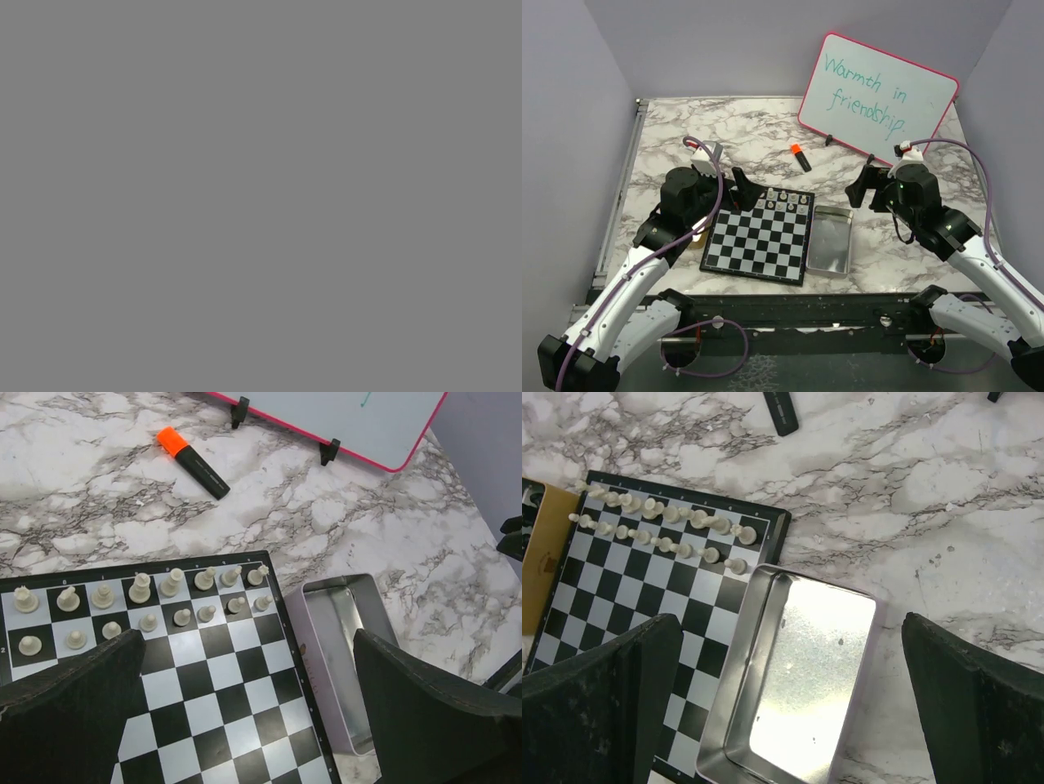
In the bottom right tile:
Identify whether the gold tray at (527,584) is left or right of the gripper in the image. From what I can see, left.
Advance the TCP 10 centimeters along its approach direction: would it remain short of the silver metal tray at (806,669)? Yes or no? No
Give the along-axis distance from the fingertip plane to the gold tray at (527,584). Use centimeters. 19.6 centimeters more.
